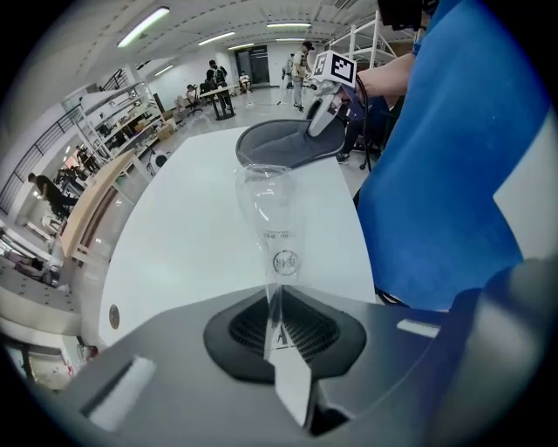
Give me the depth of the point at x=205, y=209.
Answer: 0.268 m
Which sits in front relative to the camera, the point at x=299, y=244 or the point at x=227, y=179?
Answer: the point at x=299, y=244
What's the distance between the point at x=223, y=113 and the point at x=199, y=139?
Answer: 3.297 m
Assess if the point at x=199, y=139 is at a larger distance from the camera than the point at x=325, y=119.
Answer: yes
Depth of the point at x=318, y=172 from the viewer?
Answer: 0.304 m
What is the distance between the camera and the point at x=223, y=113?
Answer: 2.601 m
Now find how far the point at x=325, y=119 is from the point at x=318, y=172.
Answer: 0.123 m
What's the distance between the point at x=299, y=244 and the point at x=205, y=209?
Answer: 0.212 m
